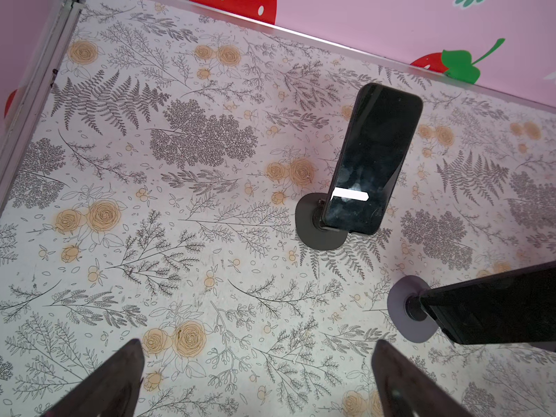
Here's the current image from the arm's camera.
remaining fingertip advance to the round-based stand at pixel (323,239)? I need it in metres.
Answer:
Roughly 0.219 m.
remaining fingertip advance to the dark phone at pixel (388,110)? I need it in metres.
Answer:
Roughly 0.194 m.
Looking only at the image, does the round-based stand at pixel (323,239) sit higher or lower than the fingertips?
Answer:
In the image, the round-based stand at pixel (323,239) appears higher than the fingertips.
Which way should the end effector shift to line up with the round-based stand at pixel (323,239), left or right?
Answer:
The round-based stand at pixel (323,239)? right.
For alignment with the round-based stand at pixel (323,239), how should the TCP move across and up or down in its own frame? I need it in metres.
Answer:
The gripper should go 0.089 m to the right and 0.090 m down.
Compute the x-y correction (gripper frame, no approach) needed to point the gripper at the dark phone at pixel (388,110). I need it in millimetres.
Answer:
In the end effector's frame, pointing the fingers straight at the dark phone at pixel (388,110) calls for a shift of 129 mm to the right and 71 mm up.
